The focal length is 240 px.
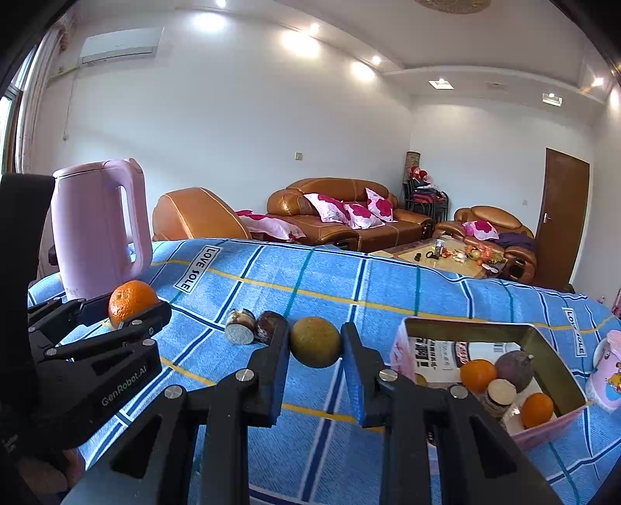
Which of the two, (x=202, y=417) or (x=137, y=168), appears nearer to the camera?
(x=202, y=417)

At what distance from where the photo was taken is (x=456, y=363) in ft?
0.707

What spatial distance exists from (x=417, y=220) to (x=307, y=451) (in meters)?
3.306

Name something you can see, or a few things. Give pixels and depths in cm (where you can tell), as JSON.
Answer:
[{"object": "pink box", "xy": [493, 373], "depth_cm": 16.4}, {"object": "pink cup", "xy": [607, 369]}, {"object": "dull green-brown round fruit", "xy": [315, 342], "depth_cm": 10.7}, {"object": "dark purple fruit", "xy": [514, 367]}]

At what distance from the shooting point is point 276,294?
30.2 cm

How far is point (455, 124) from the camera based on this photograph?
10.012 feet

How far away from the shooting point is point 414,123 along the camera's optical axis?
3.618 m

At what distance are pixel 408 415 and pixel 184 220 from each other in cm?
112.0

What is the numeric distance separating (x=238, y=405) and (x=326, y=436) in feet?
0.394

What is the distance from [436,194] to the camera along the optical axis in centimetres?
331.2

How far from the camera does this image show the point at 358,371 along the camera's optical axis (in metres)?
0.080

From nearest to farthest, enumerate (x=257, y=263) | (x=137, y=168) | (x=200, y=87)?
(x=137, y=168) → (x=257, y=263) → (x=200, y=87)

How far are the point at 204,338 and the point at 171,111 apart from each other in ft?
7.375

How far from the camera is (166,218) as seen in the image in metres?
1.167

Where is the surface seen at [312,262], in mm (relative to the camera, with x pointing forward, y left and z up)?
(333, 1, 8)

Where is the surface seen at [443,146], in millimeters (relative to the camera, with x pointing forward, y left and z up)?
(3346, -2301, 2132)

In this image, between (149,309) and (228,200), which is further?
(228,200)

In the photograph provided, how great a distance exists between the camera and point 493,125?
8.357ft
